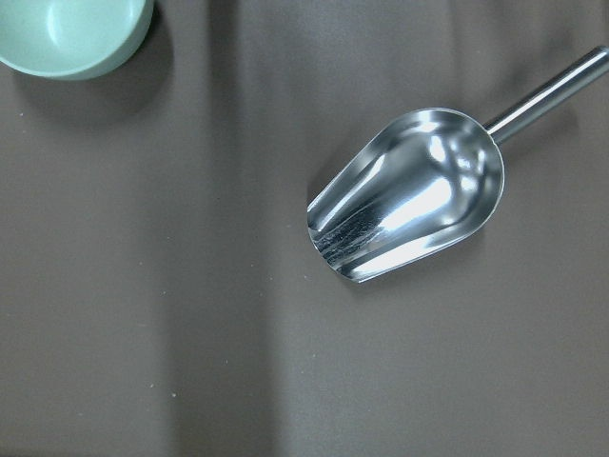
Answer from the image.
What's the 3D distance the metal scoop at (409, 195) to the surface at (227, 240)? 14.4 centimeters
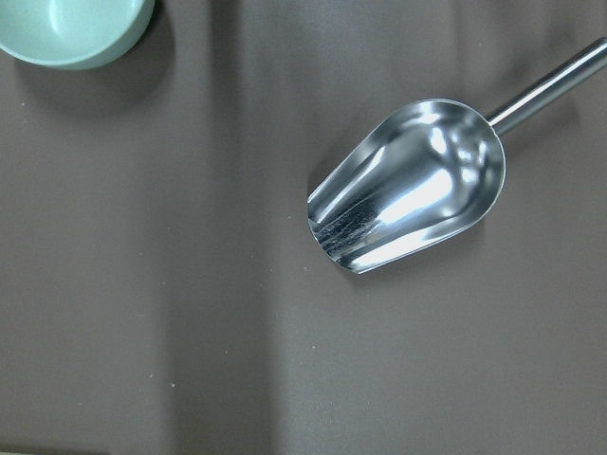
What's the 3D distance the surface at (500, 23) to the surface at (111, 258)? 35.8 centimeters
